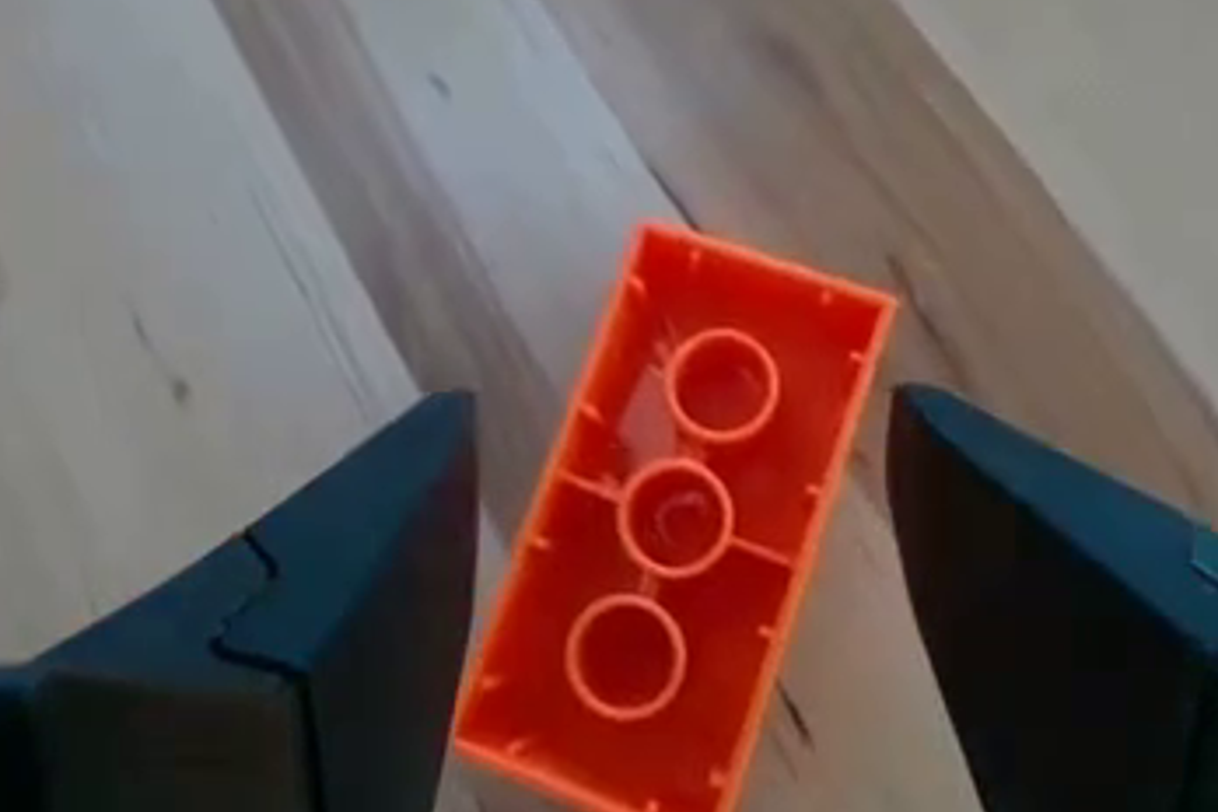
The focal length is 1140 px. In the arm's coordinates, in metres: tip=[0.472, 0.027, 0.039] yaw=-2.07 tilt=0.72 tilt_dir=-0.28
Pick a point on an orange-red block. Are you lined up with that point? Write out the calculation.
Orange-red block: at (680, 526)
Going straight down, the gripper lands at: (714, 463)
Gap right in the image ≈ -0.004 m
Gap up in the image ≈ -0.007 m
Image right, in the arm's axes = (cos(yaw), sin(yaw)) = (cos(-2.07), sin(-2.07)) = (-0.479, -0.878)
Image up, in the arm's axes = (-sin(yaw), cos(yaw)) = (0.878, -0.479)
Move = gap right · image right + gap up · image up = -0.004 · (-0.479, -0.878) + (-0.007) · (0.878, -0.479) = (-0.004, 0.007) m
New position = tip + move = (0.472, 0.027) + (-0.004, 0.007) = (0.468, 0.034) m
Length of the move = √((-0.004)² + 0.007²) = 0.008 m
Lined up (within 0.02 m)? 0.008 < 0.02, so yes
